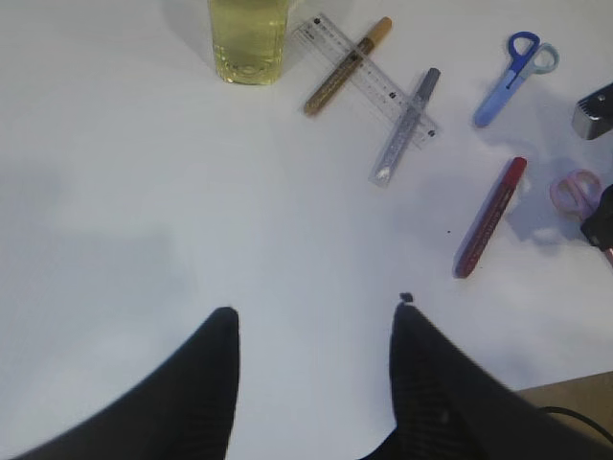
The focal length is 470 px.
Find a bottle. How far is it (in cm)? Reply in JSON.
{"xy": [247, 28], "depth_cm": 35.7}
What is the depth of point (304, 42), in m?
0.450
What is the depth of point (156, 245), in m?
0.383
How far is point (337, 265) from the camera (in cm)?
39.7
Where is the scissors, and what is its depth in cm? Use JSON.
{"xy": [524, 66], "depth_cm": 46.9}
